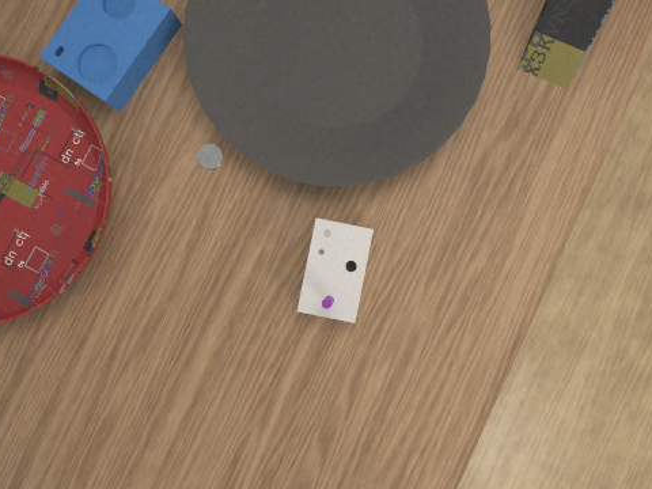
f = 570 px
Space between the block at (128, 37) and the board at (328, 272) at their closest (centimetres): 17.4
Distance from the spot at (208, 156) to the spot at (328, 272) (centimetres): 13.0
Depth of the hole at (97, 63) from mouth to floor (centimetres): 0.4
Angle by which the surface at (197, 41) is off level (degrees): 26
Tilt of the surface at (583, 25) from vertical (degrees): 61
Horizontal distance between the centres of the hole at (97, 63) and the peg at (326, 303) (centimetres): 24.2
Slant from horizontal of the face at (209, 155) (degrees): 0
